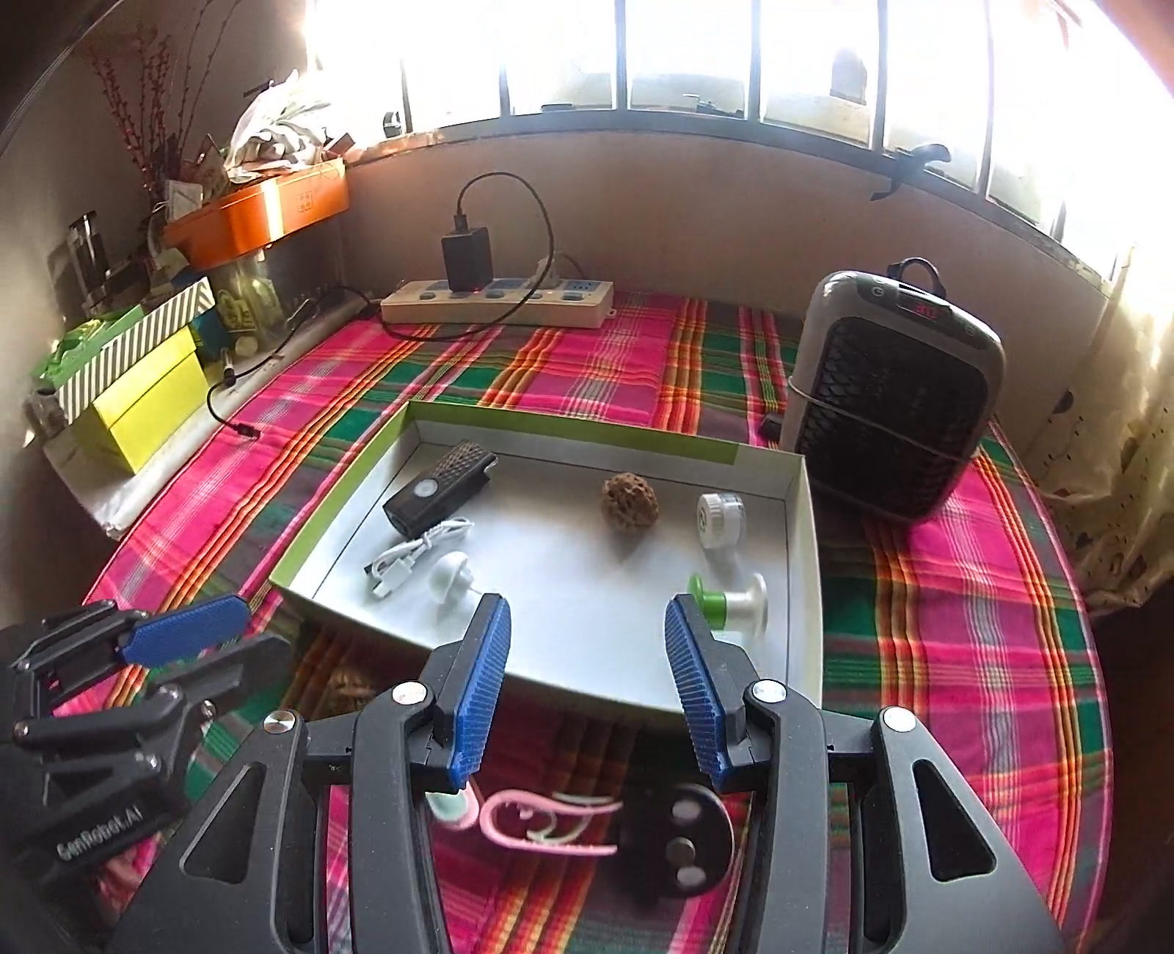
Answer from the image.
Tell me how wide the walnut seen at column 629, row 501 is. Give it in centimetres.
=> It's about 3 cm across.
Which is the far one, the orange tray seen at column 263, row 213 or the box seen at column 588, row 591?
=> The farther one is the orange tray.
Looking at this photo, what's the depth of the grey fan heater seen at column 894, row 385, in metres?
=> Looks like 0.18 m.
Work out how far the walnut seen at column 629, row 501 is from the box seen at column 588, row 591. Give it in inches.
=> Roughly 2 in in a straight line.
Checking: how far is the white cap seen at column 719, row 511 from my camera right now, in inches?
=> 8 in, roughly.
